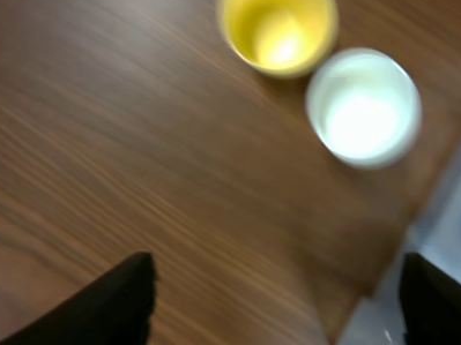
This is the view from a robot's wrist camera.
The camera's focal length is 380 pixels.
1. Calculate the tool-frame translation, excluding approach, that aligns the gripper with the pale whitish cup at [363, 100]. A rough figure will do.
Right: 61 millimeters; down: 27 millimeters
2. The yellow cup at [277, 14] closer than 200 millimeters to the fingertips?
No
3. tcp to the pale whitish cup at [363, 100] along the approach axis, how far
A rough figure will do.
196 millimeters
